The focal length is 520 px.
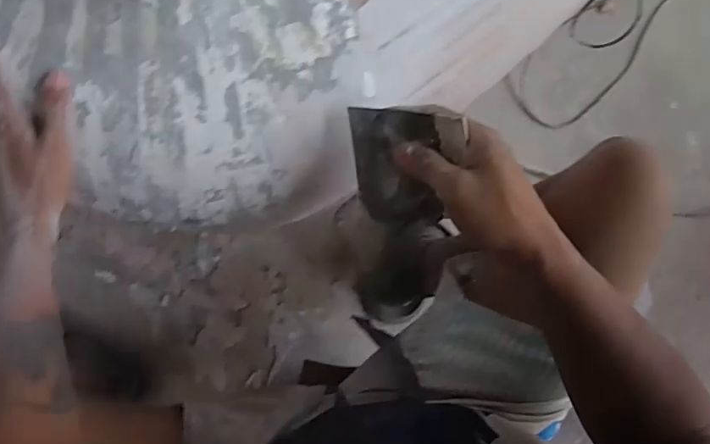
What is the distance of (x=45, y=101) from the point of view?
355mm

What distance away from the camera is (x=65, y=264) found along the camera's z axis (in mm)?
724

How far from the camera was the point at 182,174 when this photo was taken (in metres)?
0.42

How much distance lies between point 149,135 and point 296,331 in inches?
18.84

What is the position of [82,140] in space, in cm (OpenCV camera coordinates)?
(-22.6, -6.2, 38.7)

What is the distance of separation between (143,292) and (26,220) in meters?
0.43

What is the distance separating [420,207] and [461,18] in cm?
19.6

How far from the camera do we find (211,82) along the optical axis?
0.39 metres

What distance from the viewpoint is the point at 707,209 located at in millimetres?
891

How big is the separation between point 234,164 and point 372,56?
0.15 metres

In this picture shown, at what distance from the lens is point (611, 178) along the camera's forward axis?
42.3 centimetres

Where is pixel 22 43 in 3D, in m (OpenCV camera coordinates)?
(-0.290, -0.147, 0.367)

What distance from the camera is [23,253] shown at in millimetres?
326

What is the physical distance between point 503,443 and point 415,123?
0.883ft

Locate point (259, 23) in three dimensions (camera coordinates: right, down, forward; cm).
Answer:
(-7.6, -15.9, 39.1)

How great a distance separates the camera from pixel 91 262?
73.5 centimetres

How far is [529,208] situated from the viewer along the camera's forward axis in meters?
0.34
